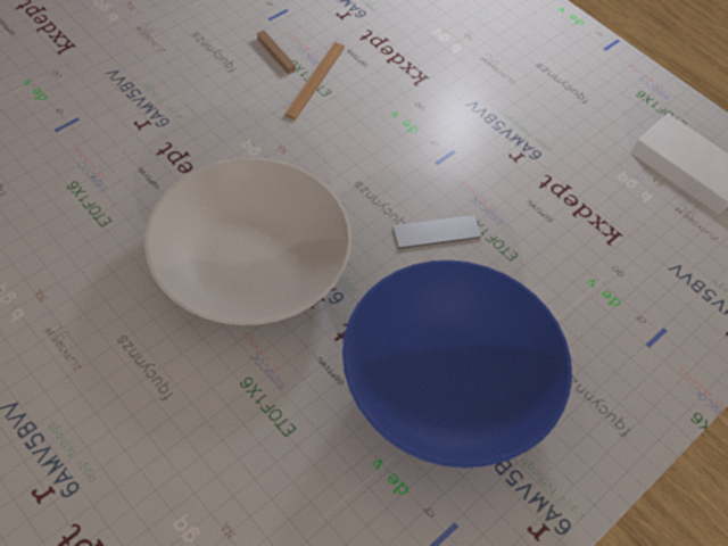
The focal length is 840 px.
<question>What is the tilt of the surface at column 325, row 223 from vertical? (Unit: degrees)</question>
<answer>46°</answer>
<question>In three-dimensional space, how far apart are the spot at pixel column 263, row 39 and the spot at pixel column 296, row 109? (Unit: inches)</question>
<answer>4.1 in</answer>
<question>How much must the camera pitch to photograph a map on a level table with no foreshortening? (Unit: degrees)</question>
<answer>33°</answer>
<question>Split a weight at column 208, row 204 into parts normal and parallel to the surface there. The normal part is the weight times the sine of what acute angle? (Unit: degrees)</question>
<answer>52°</answer>
